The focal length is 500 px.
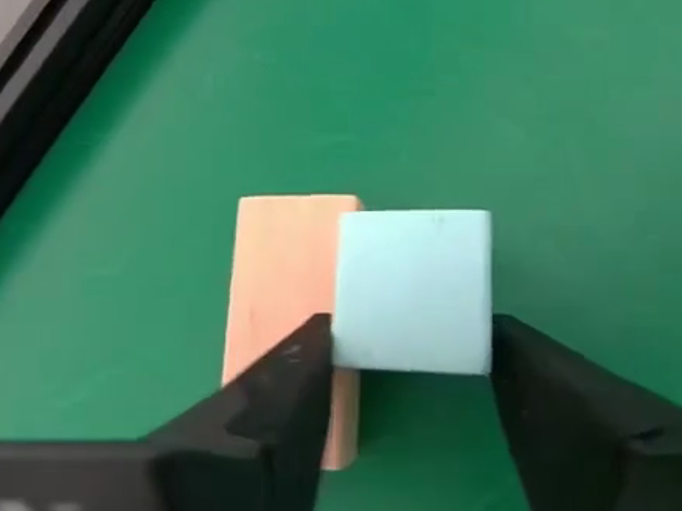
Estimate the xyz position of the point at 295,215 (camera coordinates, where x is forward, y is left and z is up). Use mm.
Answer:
(115, 10, 9)

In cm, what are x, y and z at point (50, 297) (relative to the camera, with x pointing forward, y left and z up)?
(14.2, 8.0, -1.2)

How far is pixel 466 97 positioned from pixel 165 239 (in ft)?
0.279

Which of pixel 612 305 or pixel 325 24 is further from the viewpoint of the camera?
pixel 325 24

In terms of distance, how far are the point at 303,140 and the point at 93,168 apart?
6.4cm

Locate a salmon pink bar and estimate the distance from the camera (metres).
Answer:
(278,311), 0.112 metres

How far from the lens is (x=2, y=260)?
0.495 feet

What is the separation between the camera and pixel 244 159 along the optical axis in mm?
132

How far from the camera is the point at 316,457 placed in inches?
3.44

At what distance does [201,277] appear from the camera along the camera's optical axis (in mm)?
130

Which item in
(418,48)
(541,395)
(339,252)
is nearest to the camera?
(541,395)

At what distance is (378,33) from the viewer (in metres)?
0.128

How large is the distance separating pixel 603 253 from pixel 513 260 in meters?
0.019

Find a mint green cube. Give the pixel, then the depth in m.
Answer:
[410,291], 0.094 m

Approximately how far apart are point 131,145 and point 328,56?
61mm

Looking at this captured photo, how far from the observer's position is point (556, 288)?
108mm

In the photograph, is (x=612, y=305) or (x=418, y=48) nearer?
(x=612, y=305)

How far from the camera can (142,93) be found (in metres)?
0.148

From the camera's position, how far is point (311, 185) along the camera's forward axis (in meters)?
0.126
